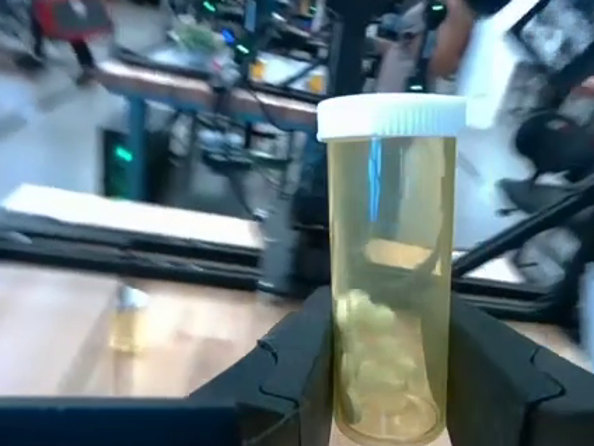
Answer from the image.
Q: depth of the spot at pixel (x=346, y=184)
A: 8.5 cm
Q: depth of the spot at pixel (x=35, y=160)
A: 266.9 cm
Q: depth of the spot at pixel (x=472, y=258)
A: 54.8 cm
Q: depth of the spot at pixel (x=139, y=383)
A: 41.7 cm
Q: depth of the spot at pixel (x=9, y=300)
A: 27.2 cm
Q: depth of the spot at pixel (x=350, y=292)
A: 8.7 cm
